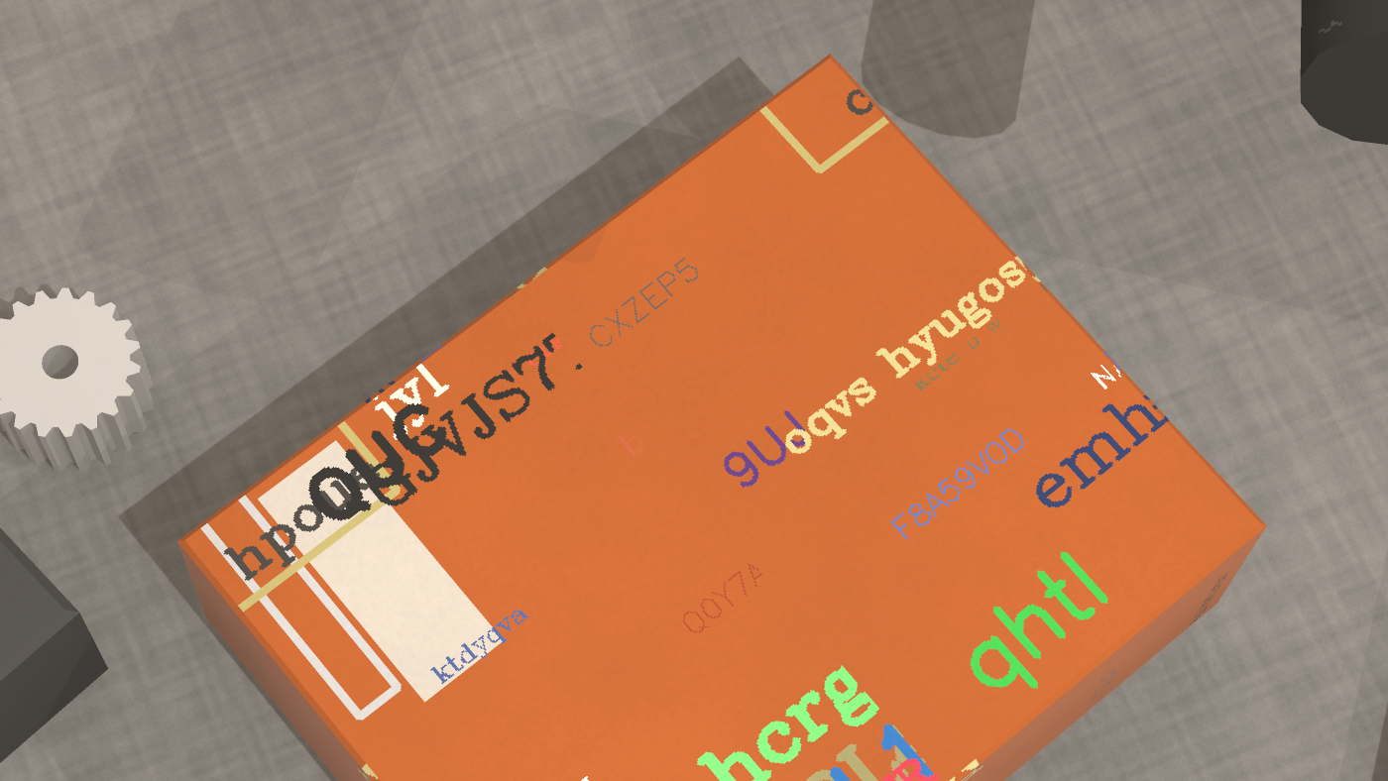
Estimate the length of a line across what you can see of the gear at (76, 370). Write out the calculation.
Physical span ≈ 2.5 cm
Edges: (76, 299), (76, 466)
Apparent span = 466 − 299 = 167 px
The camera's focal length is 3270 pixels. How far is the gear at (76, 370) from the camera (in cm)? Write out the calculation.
Distance = focal length × physical span ÷ apparent span = 3270 × 2.5 ÷ 167 = 49.0 cm
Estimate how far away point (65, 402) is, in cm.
48.3
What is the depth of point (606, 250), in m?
0.468
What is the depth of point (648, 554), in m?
0.453
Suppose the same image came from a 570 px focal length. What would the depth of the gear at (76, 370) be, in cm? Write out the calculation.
Distance = focal length × physical span ÷ apparent span = 570 × 2.5 ÷ 167 = 8.5 cm
